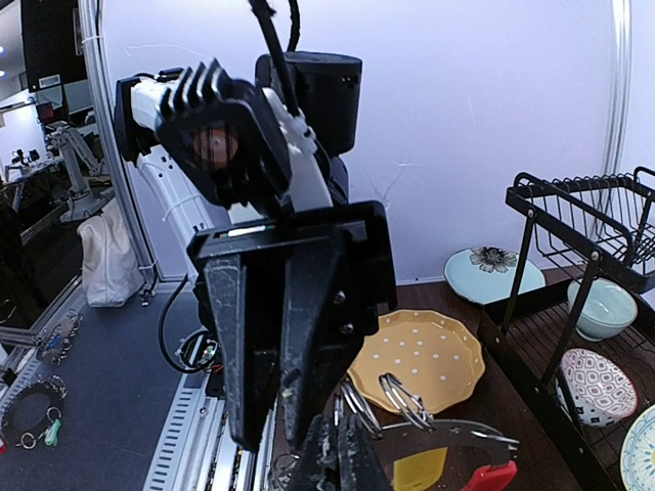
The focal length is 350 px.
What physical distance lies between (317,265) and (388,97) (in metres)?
0.493

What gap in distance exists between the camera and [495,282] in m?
0.599

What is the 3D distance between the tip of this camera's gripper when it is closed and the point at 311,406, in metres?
0.028

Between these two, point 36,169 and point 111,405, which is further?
point 36,169

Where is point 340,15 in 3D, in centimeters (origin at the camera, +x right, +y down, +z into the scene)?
(1.3, -36.4, 47.7)

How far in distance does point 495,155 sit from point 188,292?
0.659 metres

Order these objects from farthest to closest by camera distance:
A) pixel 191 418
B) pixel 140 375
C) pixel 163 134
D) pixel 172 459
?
pixel 140 375
pixel 191 418
pixel 172 459
pixel 163 134

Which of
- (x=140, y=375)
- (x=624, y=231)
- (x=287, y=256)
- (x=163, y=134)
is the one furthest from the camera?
(x=140, y=375)

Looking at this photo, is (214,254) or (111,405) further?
(111,405)

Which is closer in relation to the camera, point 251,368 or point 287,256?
point 251,368

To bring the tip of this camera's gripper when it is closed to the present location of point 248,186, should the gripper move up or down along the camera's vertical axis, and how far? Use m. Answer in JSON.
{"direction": "up", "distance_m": 0.075}

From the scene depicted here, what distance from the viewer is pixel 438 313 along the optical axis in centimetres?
51.9

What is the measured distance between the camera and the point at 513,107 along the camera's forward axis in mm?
545

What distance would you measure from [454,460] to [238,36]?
2.209 ft

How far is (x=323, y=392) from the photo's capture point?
13.6cm

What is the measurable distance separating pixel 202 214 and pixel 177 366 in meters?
0.244

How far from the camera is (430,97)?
54.4cm

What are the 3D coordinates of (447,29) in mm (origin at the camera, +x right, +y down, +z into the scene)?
(193, -356, 483)

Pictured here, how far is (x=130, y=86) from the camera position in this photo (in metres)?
0.337

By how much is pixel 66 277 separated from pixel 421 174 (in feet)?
8.795

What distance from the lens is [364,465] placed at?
6.4 cm

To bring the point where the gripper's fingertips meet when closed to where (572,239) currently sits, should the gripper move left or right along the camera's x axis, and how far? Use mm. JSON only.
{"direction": "right", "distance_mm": 222}

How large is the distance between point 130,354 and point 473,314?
1.928ft

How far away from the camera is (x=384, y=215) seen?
0.154 metres

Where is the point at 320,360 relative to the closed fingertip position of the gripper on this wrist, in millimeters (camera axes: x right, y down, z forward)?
(-7, -2, 57)

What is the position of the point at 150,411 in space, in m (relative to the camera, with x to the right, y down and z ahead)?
(-0.256, 0.239, 0.406)

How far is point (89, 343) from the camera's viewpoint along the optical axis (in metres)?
0.527
